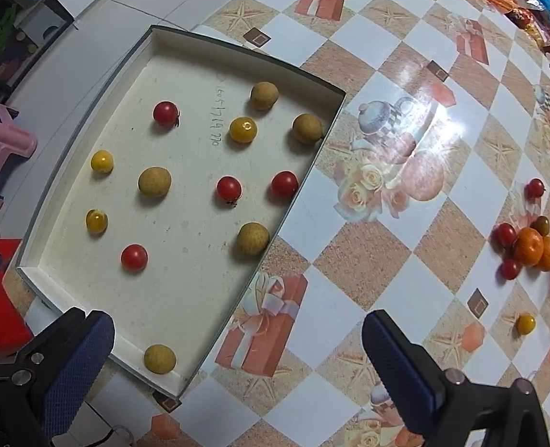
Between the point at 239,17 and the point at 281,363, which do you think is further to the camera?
the point at 239,17

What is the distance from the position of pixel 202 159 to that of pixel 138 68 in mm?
133

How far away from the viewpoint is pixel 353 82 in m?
0.266

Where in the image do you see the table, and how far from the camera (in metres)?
[379,257], 0.243 metres

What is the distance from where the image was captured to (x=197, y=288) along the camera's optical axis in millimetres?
239

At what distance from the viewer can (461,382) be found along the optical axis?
0.065 metres

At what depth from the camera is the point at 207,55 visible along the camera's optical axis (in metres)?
0.257

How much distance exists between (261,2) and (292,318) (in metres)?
0.341

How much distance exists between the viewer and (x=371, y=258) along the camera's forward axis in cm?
24.3

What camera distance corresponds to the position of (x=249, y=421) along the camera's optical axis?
8.87 inches

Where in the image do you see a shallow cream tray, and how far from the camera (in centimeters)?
[85, 127], 23.1 centimeters

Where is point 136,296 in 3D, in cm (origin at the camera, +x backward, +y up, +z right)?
(-23.8, -6.6, -12.2)

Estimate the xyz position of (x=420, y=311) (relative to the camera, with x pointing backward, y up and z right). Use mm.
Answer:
(-234, -77, 132)

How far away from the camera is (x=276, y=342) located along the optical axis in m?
0.235

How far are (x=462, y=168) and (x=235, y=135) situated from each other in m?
0.222

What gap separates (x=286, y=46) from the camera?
27.2 centimetres

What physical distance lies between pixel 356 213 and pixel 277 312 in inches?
4.20

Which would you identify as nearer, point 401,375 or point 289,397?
point 401,375

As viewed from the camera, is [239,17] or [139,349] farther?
[239,17]
